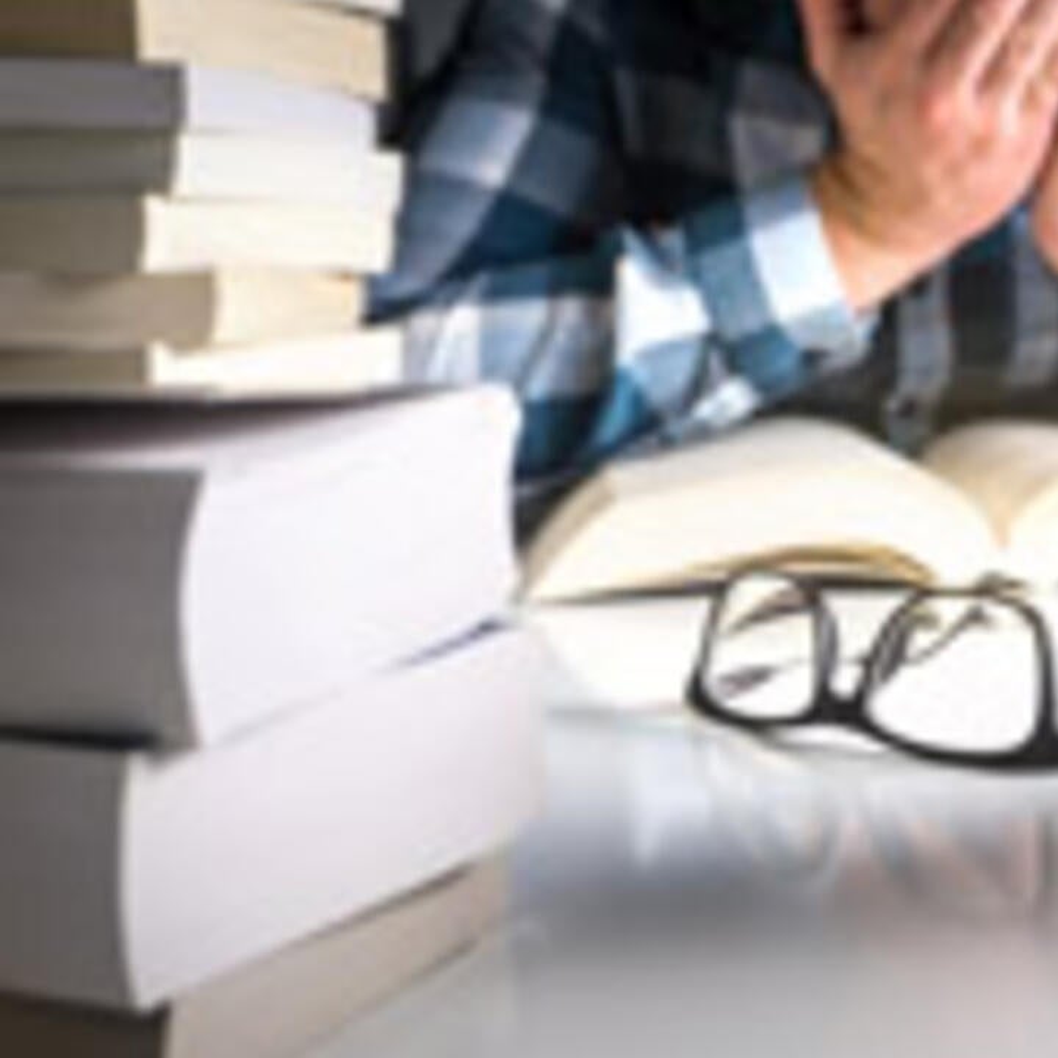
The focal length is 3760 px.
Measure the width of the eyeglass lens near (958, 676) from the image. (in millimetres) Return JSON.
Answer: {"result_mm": 51}
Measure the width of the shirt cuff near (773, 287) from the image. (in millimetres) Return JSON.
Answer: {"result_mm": 82}
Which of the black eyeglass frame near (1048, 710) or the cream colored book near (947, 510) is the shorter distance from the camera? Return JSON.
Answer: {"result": "black eyeglass frame"}
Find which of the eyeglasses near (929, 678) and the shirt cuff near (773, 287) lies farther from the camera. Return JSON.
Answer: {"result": "shirt cuff"}
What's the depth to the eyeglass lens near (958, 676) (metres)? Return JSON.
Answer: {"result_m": 1.11}
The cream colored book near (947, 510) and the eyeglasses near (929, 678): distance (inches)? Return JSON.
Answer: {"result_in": 6}
